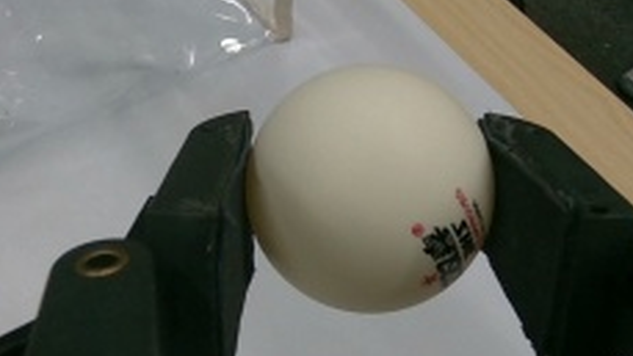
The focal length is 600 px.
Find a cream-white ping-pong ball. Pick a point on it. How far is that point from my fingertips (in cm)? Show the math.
Where the fingertips would meet: pixel (364, 161), depth ≈ 11.2 cm
Cream-white ping-pong ball: pixel (369, 180), depth ≈ 7.9 cm
Ahead = object depth − fingertip depth = 7.9 − 11.2 = -3.3 cm
Right of the fingertips ≈ -0.2 cm
Down from the fingertips ≈ 0.1 cm
Distance = √(ahead² + right² + down²) = √((-3.3)² + (-0.2)² + 0.1²) = 3.3 cm
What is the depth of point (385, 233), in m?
0.08
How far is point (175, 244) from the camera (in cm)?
7.1
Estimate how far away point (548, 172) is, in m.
0.08
